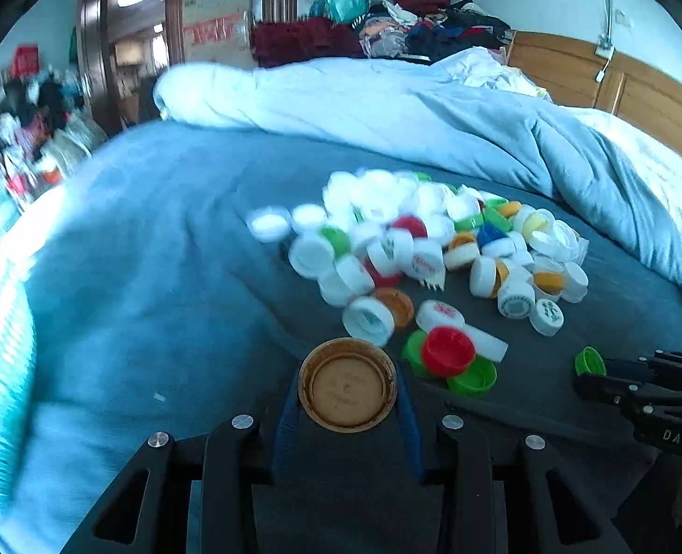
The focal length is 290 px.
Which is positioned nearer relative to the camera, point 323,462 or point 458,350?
point 323,462

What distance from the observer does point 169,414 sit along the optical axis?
0.119 metres

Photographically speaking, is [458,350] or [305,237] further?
[305,237]

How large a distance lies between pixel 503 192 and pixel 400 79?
0.675 meters

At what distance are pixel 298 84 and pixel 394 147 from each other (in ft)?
1.736

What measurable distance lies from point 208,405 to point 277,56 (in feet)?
5.133

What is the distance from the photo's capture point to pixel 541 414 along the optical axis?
0.420ft

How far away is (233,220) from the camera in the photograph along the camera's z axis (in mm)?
267

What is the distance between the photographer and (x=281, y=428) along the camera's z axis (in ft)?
0.244

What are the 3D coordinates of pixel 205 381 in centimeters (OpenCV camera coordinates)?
(-7.5, 5.6, 13.8)

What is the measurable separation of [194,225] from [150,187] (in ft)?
0.652

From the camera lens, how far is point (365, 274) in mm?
193

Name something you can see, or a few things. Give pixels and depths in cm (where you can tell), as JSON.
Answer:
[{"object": "green cap", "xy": [588, 361]}, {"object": "pale blue quilt", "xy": [390, 116], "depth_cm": 46.2}, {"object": "brown-gold cap", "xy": [347, 385], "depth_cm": 10.5}, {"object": "red cap", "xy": [447, 350], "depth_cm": 14.4}]

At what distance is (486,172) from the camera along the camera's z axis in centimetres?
37.6

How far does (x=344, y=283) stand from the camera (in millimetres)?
186

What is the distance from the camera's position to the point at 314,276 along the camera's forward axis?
205 mm

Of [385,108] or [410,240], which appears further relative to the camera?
[385,108]

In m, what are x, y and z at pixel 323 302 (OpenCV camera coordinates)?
(-0.012, 0.017, 0.191)
